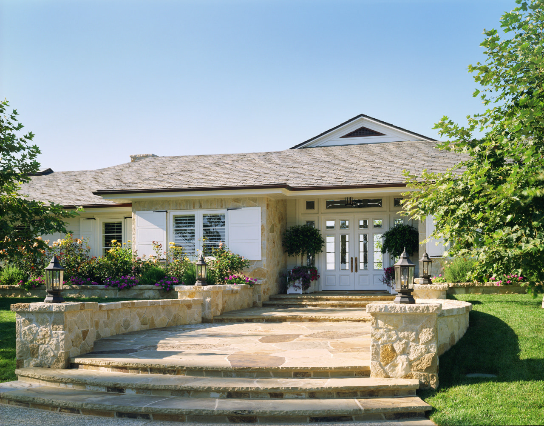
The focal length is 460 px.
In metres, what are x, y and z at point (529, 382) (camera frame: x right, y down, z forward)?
(2.80, 1.84, 4.95)

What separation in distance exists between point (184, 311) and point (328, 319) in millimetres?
2952

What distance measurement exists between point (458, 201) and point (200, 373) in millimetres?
3473

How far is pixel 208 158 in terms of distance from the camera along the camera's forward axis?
54.9ft

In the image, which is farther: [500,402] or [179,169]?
[179,169]

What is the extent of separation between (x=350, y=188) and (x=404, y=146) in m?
4.80

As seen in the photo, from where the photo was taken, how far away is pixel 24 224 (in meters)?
9.28

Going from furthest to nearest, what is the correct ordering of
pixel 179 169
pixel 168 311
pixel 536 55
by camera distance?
pixel 179 169, pixel 168 311, pixel 536 55

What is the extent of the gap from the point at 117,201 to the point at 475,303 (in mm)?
10180

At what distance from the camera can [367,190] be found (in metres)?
11.9

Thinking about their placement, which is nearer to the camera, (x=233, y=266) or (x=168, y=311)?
(x=168, y=311)

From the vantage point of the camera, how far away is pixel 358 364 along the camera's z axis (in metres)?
5.28

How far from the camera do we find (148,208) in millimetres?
12930

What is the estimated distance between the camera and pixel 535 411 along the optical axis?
14.3ft

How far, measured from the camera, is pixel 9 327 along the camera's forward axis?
26.0 ft

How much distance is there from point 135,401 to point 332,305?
23.1 feet

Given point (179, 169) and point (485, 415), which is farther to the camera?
point (179, 169)

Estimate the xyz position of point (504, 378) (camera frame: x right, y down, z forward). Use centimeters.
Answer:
(263, 186, 514)

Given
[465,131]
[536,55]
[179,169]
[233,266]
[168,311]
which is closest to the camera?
[536,55]

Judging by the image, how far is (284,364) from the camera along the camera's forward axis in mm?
5391

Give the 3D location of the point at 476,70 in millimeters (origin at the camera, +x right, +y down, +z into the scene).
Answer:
(2101, -1469, 4691)

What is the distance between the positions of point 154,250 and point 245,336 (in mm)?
5934

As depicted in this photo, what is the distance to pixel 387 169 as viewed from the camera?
1308 cm
